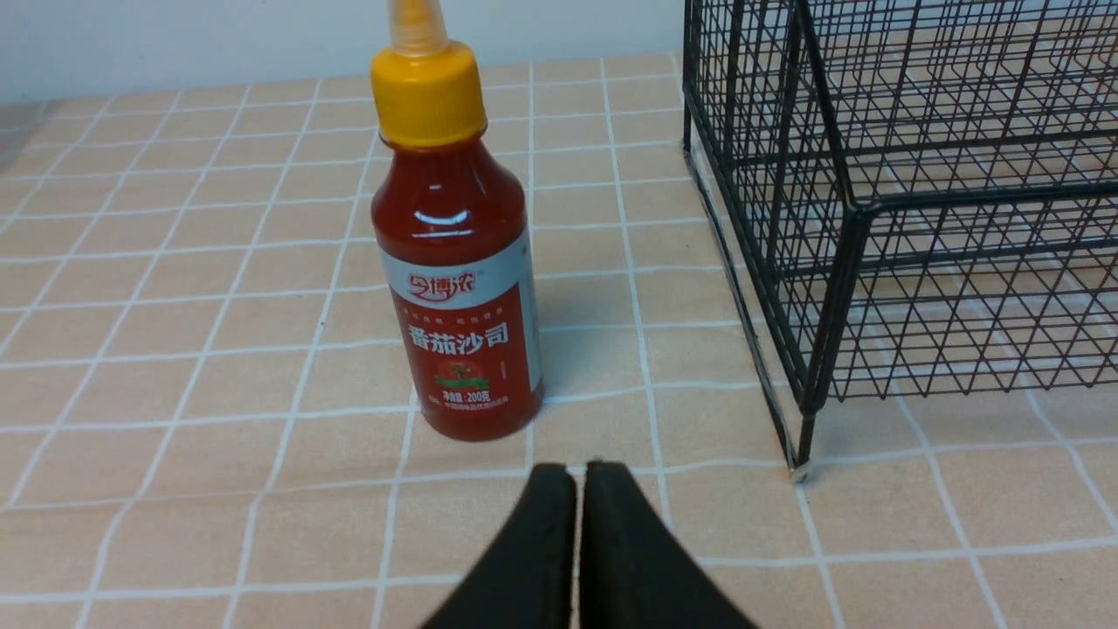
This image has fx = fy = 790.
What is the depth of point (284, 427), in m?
0.320
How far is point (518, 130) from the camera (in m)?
0.498
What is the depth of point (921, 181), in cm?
42.1
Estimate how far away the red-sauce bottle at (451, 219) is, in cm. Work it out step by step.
True size ~ 5.0 cm
Edges: (373, 227), (525, 212)
Size in the image = sqrt((525 - 373)**2 + (227 - 212)**2) = 153 px
Distance = focal length * true size / size in the image = 790 * 5.0 / 153 = 25.8 cm
